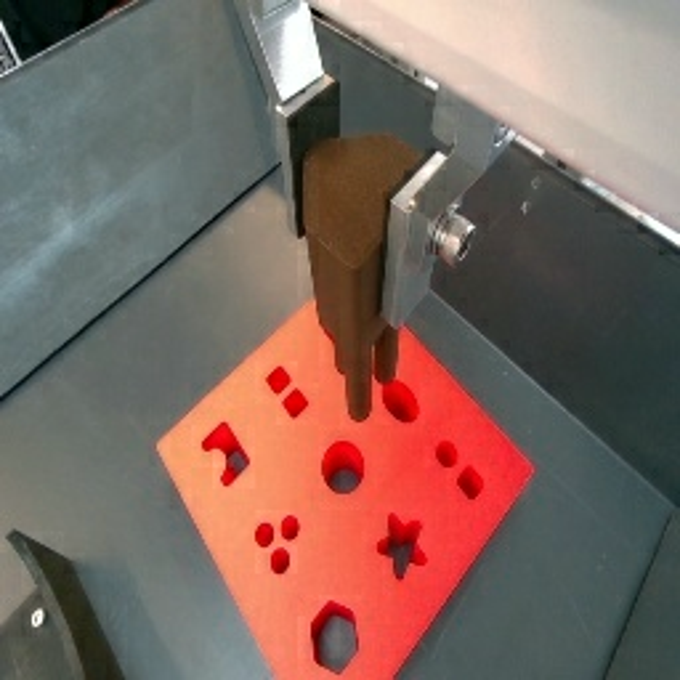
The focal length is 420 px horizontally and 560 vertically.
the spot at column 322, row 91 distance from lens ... 13 centimeters
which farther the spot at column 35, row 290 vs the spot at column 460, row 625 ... the spot at column 35, row 290
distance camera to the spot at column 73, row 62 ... 45 centimeters
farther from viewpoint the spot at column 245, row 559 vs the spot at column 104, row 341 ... the spot at column 104, row 341
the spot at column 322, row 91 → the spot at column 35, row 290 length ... 45 centimeters
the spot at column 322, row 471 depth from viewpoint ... 35 centimeters
